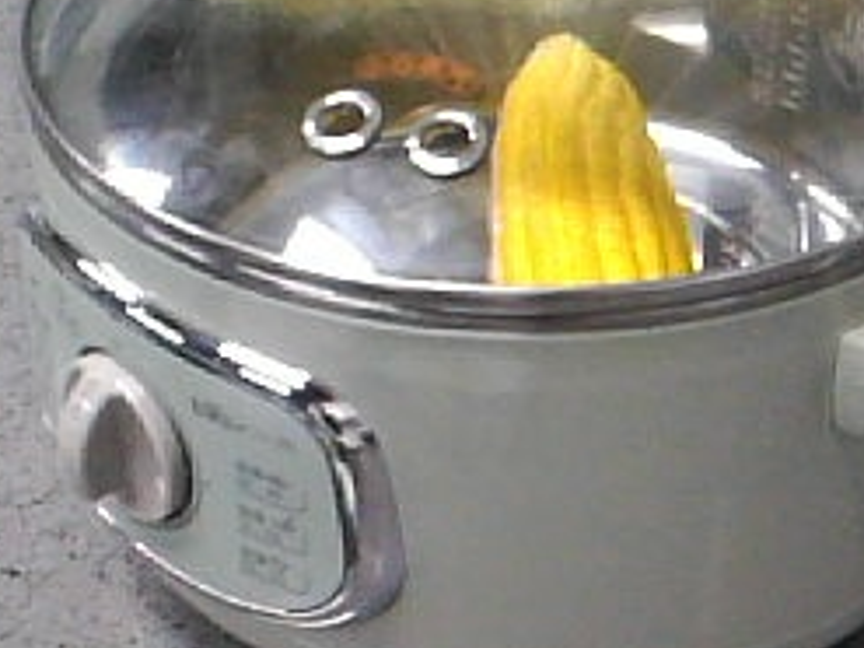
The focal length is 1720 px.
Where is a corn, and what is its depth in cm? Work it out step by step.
Location: (589, 211)
Edges: (495, 164), (659, 155)
Apparent span = √((659 − 495)² + (164 − 155)²) = 164 px
True span ≈ 3.8 cm
Depth = focal length × true span / apparent span = 1720 × 3.8 / 164 = 39.9 cm
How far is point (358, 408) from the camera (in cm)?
33.2
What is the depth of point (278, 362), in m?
0.335
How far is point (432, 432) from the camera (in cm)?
33.2
